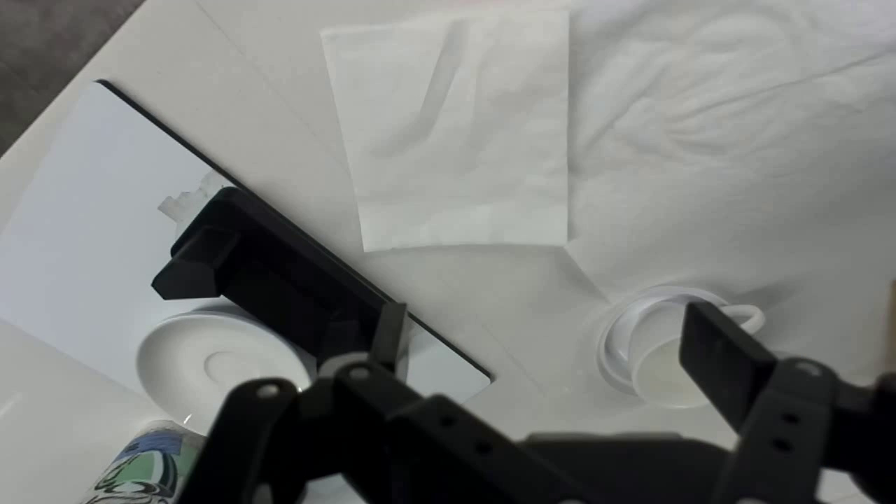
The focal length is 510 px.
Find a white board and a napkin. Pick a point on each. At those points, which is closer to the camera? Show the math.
White board: at (77, 210), depth ≈ 31.0 cm
Napkin: at (461, 134), depth ≈ 27.9 cm
Depths: 27.9 < 31.0
Closer to the camera: napkin
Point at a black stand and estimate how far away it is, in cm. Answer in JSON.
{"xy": [280, 288], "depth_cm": 31.4}
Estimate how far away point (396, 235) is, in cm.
31.4
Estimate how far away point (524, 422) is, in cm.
40.5
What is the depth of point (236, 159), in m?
0.293
